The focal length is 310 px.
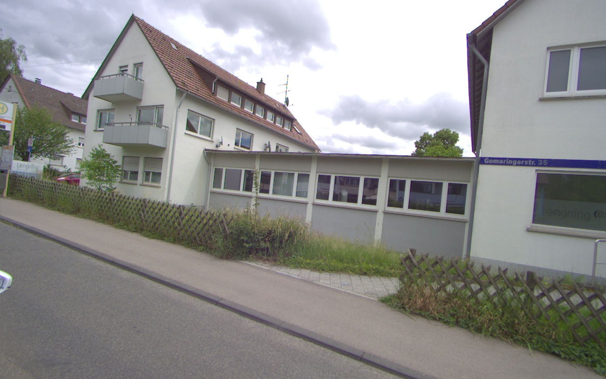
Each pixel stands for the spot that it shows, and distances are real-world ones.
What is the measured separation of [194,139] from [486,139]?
1524cm

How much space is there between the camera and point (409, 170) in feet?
45.1

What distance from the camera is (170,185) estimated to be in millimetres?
17226

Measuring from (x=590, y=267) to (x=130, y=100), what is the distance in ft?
72.8

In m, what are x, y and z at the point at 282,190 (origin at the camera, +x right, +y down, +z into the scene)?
(-1.25, -0.42, 17.40)

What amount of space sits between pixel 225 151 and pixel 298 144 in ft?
37.8

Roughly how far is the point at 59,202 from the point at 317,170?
34.7ft

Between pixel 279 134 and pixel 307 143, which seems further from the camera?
pixel 307 143

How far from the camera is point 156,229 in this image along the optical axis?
7860 millimetres

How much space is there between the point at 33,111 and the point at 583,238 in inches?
1749

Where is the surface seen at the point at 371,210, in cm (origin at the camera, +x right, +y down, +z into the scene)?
(310, 56, 1447)

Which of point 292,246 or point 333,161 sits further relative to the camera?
point 333,161

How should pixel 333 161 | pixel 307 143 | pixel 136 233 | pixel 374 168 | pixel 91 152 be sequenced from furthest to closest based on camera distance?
pixel 307 143 → pixel 91 152 → pixel 333 161 → pixel 374 168 → pixel 136 233

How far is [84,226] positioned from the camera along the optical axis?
26.3 feet

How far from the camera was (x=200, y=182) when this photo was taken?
19156mm

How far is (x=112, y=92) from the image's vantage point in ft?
59.2

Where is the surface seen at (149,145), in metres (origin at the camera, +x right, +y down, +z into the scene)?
(-8.50, -2.77, 17.10)

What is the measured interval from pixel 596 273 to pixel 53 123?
4608 centimetres

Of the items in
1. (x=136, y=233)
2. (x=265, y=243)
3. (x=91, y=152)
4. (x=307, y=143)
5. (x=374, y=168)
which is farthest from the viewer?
(x=307, y=143)

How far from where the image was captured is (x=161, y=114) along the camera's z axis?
21225 mm

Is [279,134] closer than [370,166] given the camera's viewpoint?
No

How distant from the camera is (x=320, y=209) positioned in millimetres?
15750

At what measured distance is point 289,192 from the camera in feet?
56.2
